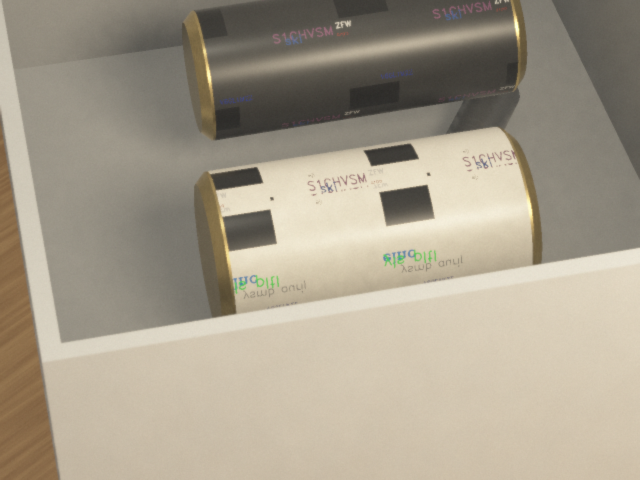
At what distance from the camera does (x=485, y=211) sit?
738 mm

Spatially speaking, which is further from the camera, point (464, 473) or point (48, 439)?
point (48, 439)

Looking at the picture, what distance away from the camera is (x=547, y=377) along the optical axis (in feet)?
1.699

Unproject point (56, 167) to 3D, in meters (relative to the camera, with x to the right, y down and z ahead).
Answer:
(-0.110, -0.030, 0.842)

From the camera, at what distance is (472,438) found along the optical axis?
1.735 ft

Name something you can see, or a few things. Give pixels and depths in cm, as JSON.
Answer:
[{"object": "can", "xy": [365, 220], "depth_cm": 73.2}]

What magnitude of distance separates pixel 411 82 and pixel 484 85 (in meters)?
0.032

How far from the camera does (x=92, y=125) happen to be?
0.861 metres

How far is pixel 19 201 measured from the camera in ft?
1.681

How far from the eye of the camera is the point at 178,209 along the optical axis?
824 mm

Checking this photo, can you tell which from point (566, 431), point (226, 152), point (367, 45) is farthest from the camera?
point (226, 152)

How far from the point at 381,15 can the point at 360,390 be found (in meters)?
0.320

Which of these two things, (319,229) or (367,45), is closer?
(319,229)

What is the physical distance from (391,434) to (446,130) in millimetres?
352

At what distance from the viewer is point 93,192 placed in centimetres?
83.1

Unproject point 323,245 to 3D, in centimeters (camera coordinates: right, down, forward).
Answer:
(0.1, 0.2, 73.0)

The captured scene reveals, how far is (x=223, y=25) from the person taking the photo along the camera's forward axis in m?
0.794

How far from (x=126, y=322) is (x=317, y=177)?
0.329 ft
